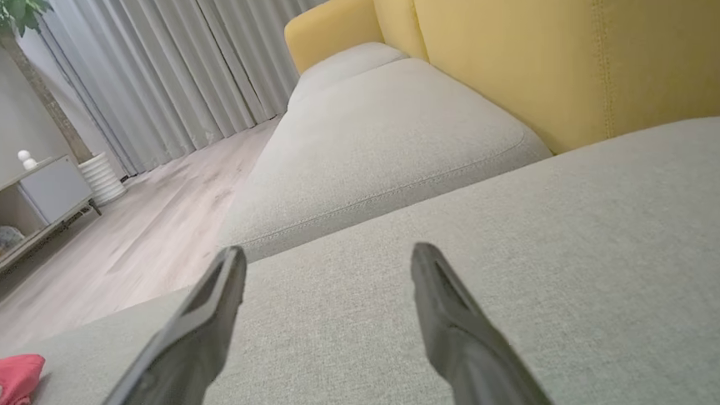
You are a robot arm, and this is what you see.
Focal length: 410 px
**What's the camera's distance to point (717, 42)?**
51.5 centimetres

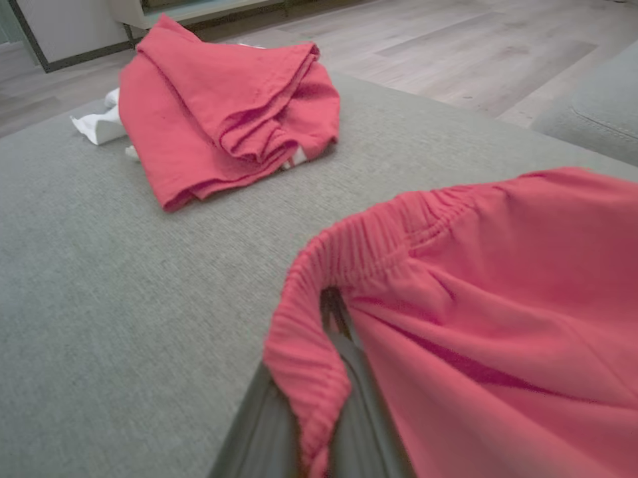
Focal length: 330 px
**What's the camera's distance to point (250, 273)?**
16.1 centimetres

